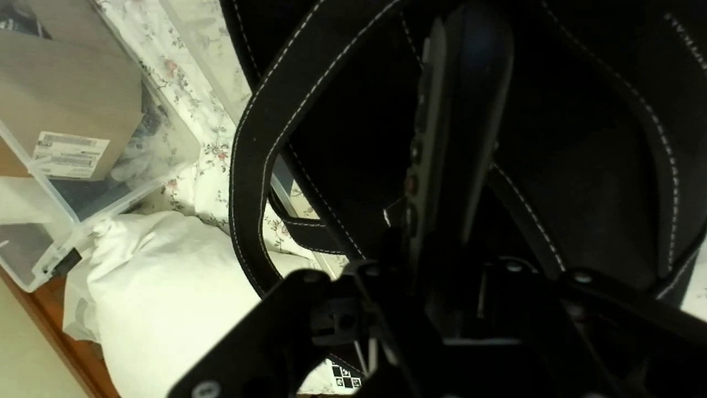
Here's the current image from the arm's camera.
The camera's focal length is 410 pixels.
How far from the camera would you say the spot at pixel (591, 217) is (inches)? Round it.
about 9 inches

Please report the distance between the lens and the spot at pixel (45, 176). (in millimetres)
about 557 millimetres

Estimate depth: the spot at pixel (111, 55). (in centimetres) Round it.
about 69 centimetres

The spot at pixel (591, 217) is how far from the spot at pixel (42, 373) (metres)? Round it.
about 1.52 metres

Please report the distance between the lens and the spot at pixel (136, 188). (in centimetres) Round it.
about 73 centimetres

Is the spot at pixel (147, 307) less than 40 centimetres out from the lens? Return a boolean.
false

